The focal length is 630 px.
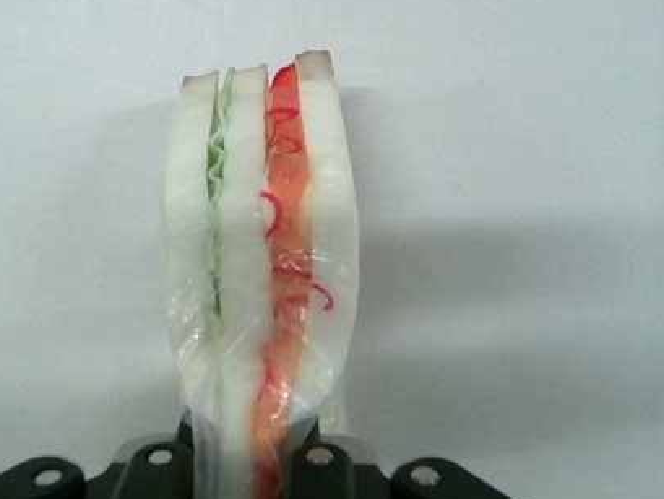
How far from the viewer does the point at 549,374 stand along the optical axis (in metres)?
0.266

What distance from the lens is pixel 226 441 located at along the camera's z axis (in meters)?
0.121

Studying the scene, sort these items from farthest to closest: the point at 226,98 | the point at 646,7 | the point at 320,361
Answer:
the point at 646,7 > the point at 226,98 > the point at 320,361

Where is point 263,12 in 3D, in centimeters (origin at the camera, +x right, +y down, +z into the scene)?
(-2.6, -8.9, 23.0)

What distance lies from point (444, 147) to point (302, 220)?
0.417 feet

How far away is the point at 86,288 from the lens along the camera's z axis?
0.796 ft

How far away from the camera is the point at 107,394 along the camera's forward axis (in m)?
0.251

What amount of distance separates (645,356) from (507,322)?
0.061 meters

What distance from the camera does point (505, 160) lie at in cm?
24.9

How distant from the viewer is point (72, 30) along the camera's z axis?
22.5 cm

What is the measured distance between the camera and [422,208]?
24.9 centimetres

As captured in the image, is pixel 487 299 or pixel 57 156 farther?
pixel 487 299

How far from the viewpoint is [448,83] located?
0.242 m

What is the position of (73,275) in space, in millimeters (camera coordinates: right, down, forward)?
(-100, 10, 241)

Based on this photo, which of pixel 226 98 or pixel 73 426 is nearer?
pixel 226 98

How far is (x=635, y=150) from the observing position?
0.253 meters

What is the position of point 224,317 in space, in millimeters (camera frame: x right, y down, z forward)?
(-22, 14, 128)

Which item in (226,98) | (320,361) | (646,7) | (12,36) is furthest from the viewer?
(646,7)

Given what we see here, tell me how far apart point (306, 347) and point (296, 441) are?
1.9 cm

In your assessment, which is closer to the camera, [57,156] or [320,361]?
[320,361]

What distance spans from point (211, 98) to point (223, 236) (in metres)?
0.043

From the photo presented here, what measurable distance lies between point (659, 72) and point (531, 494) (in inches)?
7.11

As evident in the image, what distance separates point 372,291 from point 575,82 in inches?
4.51
